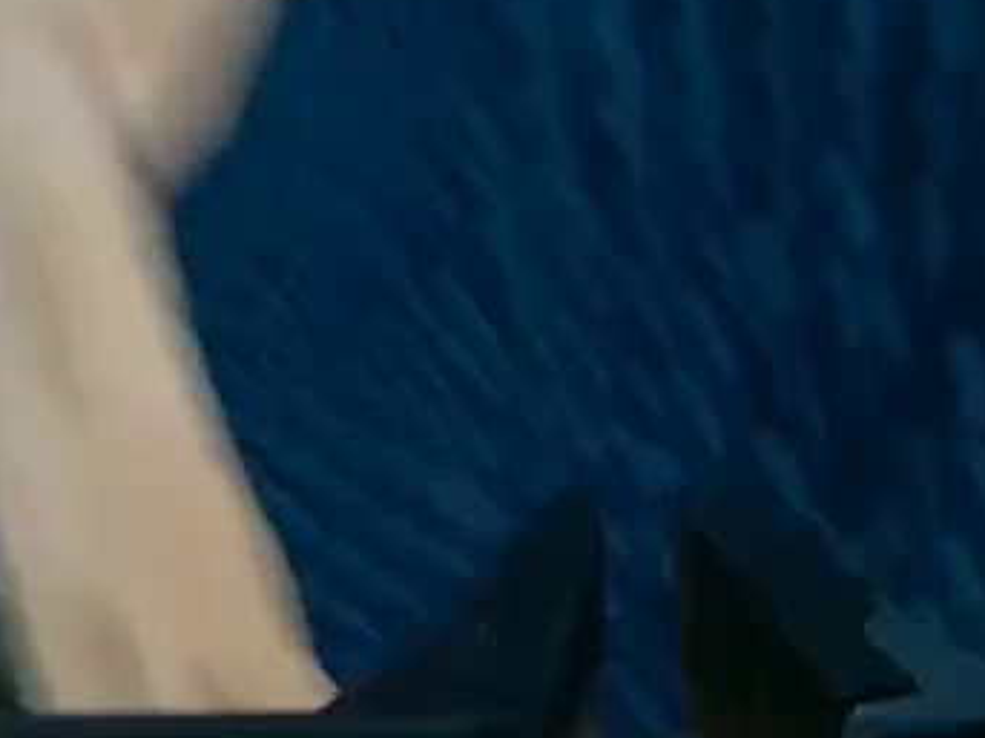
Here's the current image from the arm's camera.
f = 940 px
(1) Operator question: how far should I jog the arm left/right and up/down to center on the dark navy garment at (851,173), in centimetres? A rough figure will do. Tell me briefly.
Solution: Adjust 5 cm right and 3 cm up.
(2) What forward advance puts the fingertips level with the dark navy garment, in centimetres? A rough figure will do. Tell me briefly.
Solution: About 10 cm along the axis.
